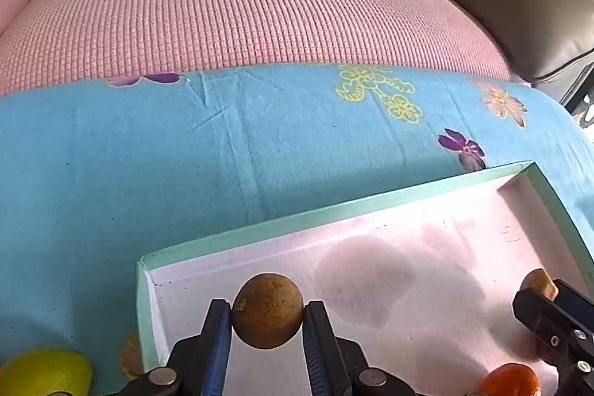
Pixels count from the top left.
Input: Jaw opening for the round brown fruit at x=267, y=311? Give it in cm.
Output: 2.3 centimetres
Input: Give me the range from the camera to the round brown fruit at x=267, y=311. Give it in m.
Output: 0.108 metres
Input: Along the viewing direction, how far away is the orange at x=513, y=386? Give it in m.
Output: 0.130 metres
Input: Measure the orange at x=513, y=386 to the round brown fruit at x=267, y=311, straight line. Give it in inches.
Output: 5.5 inches
